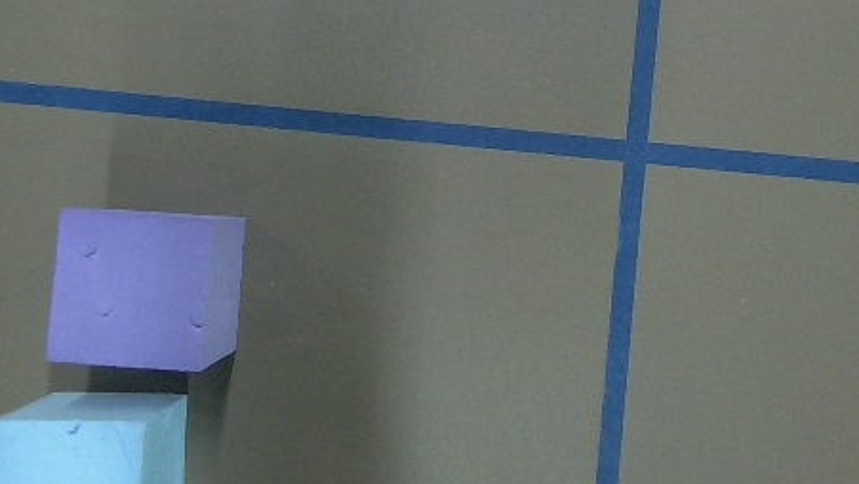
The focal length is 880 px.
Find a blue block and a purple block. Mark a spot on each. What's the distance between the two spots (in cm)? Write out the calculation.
Blue block: at (84, 463), depth ≈ 33.6 cm
Purple block: at (143, 282), depth ≈ 34.3 cm
Offset in the image plane ≈ 7.1 cm
Depth offset = 34.3 − 33.6 = 0.7 cm
Straight-line distance = √(offset in the image plane² + depth offset²) = √(7.1² + 0.7²) = 7.1 cm
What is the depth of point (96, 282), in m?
0.343
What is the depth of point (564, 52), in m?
0.408
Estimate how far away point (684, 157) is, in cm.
40.4
